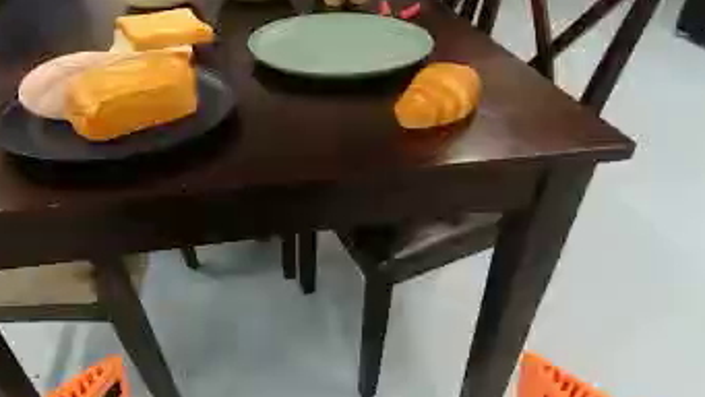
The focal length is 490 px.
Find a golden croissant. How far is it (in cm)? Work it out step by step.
Location: (441, 98)
Edges: (437, 63), (437, 129)
Apparent size = 129 - 63 = 66 px
Actual size ≈ 7.2 cm
Depth = focal length × actual size / apparent size = 490 × 7.2 / 66 = 53.5 cm
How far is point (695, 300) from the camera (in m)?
1.363
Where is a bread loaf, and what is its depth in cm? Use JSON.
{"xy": [133, 98], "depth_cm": 48.0}
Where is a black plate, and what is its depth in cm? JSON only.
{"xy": [201, 127], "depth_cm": 50.3}
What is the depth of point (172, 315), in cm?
129.3
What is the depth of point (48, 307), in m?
0.773
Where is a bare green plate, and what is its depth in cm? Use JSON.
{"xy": [344, 42], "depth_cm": 71.2}
